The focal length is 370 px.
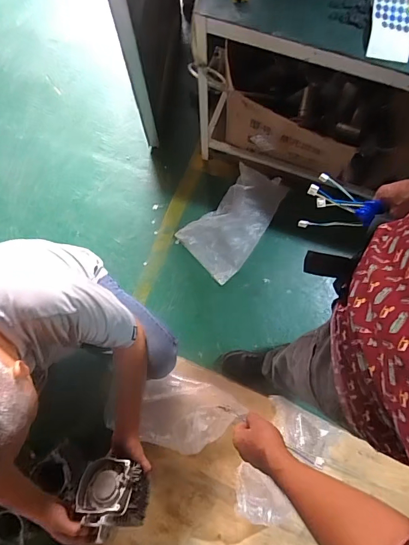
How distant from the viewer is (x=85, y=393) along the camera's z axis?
4.546 ft

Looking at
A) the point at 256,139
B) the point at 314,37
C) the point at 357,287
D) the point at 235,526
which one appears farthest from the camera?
the point at 256,139

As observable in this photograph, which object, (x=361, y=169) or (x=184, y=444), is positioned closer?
(x=184, y=444)

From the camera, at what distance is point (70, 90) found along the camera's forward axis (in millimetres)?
1727

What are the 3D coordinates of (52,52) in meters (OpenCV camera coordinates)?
(-0.746, -1.080, 1.800)

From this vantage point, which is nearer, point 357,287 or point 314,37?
point 357,287

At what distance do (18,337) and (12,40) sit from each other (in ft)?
5.80

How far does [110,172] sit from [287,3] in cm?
96.2

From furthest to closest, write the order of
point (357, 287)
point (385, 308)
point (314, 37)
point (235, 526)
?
point (235, 526), point (314, 37), point (357, 287), point (385, 308)

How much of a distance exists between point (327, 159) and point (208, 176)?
0.53 meters

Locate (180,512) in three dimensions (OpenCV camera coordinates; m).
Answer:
(-0.077, 0.757, 1.161)

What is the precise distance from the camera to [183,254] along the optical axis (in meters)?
1.51

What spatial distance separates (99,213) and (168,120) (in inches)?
22.20

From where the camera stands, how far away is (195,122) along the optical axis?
1.80 meters

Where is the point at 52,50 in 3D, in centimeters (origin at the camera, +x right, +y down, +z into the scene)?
(-74.6, -109.2, 180.6)

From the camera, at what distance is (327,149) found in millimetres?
1252

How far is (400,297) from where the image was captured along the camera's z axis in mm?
318

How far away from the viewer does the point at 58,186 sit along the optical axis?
1.62 m

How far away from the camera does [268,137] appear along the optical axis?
135.2cm

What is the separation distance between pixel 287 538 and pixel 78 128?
5.887ft

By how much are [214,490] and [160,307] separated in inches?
25.49

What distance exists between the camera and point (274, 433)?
0.59 metres

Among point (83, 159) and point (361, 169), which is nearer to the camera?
point (361, 169)
